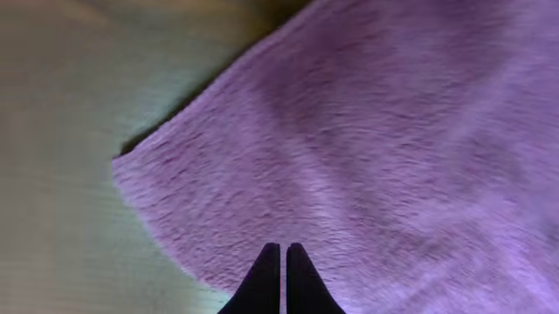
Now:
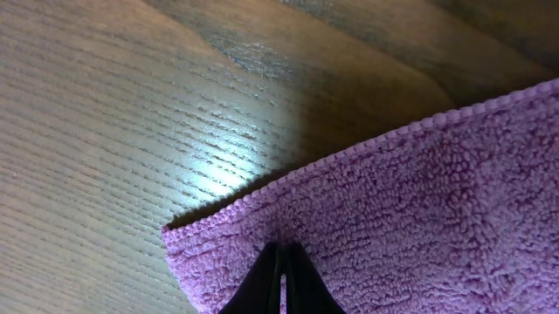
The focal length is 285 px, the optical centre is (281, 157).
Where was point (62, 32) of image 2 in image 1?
out of view
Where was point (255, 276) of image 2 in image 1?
on the gripper
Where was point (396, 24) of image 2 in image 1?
out of view
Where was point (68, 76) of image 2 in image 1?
out of view
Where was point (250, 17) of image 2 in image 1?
out of view
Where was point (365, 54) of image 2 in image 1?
out of view
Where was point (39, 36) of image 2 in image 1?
out of view
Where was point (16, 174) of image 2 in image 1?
out of view
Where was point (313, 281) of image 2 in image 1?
on the gripper
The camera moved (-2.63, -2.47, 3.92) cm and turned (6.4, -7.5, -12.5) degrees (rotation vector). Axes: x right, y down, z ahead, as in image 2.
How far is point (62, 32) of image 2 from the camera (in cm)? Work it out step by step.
In image 1: out of view, so can't triangulate
Depth by eye ≈ 8.6 cm
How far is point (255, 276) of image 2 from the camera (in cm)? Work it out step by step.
In image 1: it moves with the camera, so can't triangulate
Depth by eye ≈ 6.9 cm
